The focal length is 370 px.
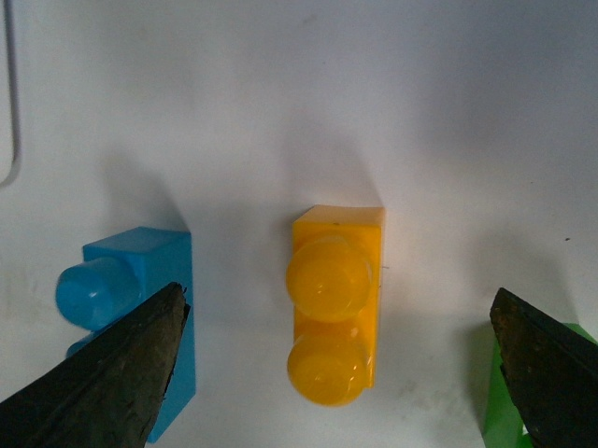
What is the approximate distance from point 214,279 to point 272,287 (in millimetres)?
31

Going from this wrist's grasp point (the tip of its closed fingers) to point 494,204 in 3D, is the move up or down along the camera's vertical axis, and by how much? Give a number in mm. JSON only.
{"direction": "up", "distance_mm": 28}

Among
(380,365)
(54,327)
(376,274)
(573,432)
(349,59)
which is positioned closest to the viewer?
(573,432)

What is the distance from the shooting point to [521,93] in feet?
0.443

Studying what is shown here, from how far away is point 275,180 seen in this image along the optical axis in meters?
0.169

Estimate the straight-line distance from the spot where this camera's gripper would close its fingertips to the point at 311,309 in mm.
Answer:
17

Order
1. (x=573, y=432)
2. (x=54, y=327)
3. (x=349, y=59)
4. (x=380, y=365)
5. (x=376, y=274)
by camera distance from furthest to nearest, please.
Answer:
(x=54, y=327) > (x=380, y=365) > (x=349, y=59) > (x=376, y=274) > (x=573, y=432)

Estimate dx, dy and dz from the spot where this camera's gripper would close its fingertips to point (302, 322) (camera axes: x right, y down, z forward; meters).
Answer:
(-0.009, 0.014, 0.029)

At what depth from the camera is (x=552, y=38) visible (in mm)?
129

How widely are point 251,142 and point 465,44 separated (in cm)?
9.3

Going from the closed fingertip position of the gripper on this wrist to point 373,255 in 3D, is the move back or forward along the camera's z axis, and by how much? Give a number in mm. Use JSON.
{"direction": "forward", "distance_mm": 24}

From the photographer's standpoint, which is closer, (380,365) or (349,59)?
(349,59)

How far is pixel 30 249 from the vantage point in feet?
0.731

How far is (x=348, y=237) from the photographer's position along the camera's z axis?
12.6 centimetres

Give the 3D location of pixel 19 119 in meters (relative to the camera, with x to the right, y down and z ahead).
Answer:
(-0.155, -0.061, 0.205)

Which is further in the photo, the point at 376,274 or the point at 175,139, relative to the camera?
the point at 175,139

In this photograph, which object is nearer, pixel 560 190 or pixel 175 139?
pixel 560 190

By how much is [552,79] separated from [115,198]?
202 mm

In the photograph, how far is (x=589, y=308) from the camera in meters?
0.143

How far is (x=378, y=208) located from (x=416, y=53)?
6.2 centimetres

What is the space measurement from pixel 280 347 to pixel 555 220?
132 millimetres

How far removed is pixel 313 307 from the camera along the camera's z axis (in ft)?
0.379

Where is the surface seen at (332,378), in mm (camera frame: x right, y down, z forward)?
(11, 48, 120)

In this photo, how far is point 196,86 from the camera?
17.1 cm

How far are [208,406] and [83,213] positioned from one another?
0.422 ft

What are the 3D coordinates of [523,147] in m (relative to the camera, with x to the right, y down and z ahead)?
(0.084, -0.030, 0.138)

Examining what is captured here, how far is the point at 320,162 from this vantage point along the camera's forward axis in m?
0.161
